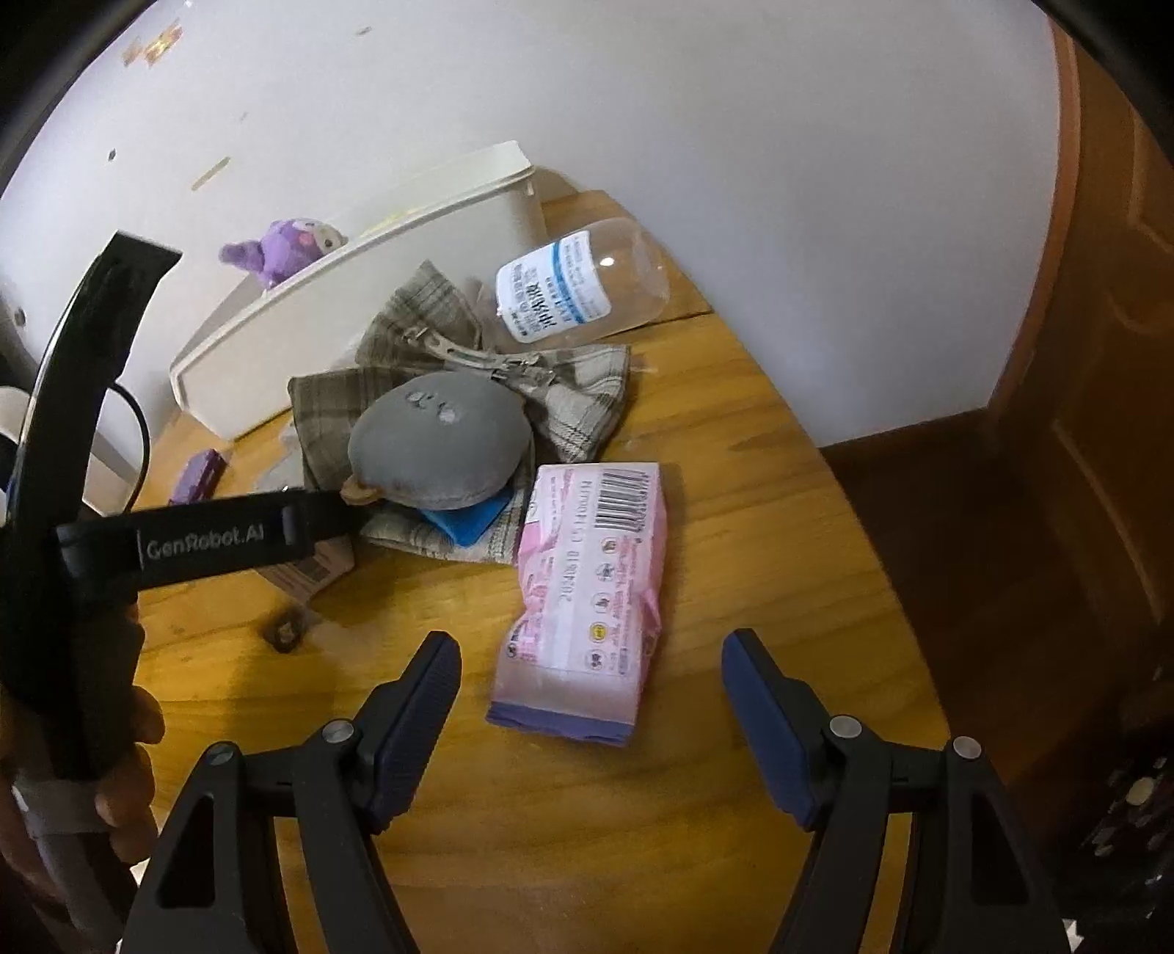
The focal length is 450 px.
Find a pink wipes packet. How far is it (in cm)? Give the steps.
Location: (588, 588)
Edge pixels: (519, 582), (660, 610)
Span in pixels = sqrt((660 - 519)^2 + (610 - 582)^2) = 144 px
Physical span ≈ 4.3 cm
Depth = focal length * physical span / span in pixels = 450 * 4.3 / 144 = 13.4 cm
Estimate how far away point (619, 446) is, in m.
0.18
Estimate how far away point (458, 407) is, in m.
0.16
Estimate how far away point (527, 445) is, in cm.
16.9
